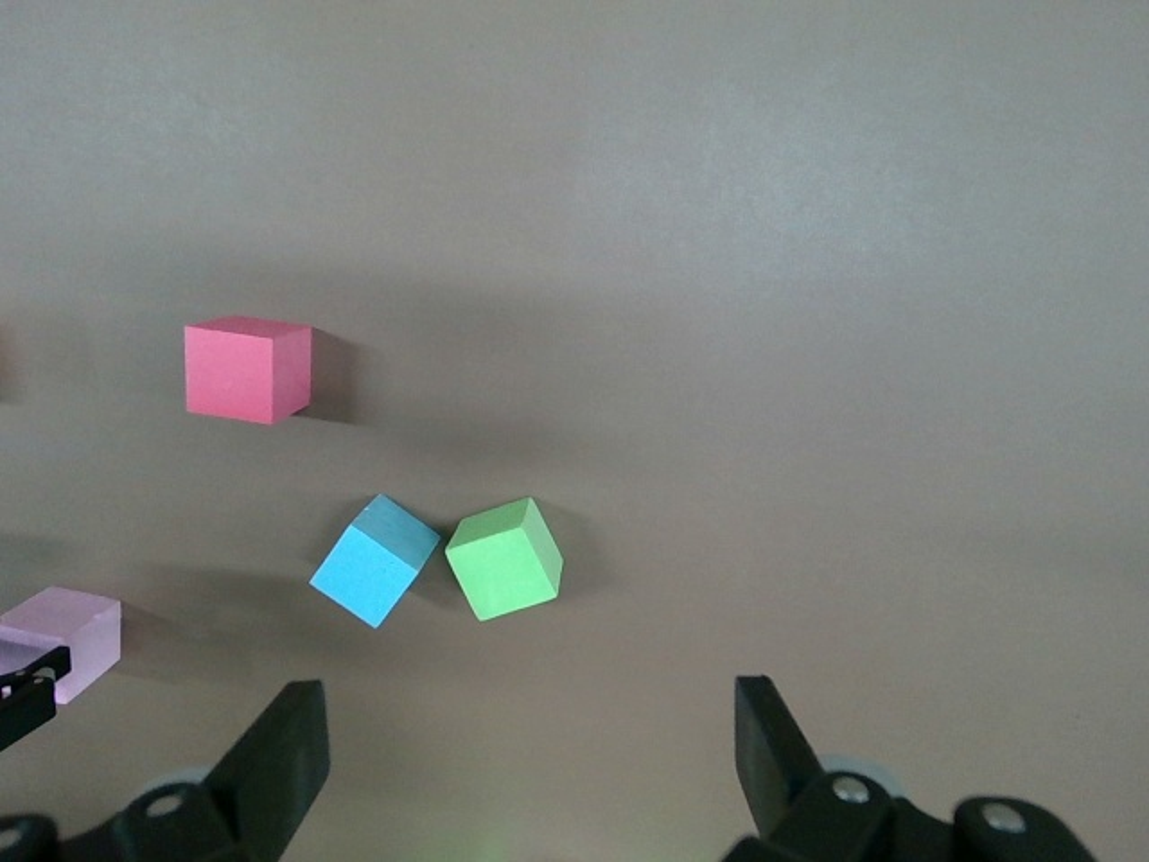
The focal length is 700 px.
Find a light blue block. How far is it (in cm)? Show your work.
Pixel: (374, 562)
Edges: (343, 606), (409, 512)
Apparent size = sqrt((409 - 343)^2 + (606 - 512)^2) = 115 px
True size: about 8.2 cm
Depth = focal length * true size / apparent size = 700 * 8.2 / 115 = 49.9 cm
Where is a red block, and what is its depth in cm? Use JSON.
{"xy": [248, 370], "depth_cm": 45.4}
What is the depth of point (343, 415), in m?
0.522
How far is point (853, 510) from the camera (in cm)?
51.5
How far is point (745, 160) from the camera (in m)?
0.455
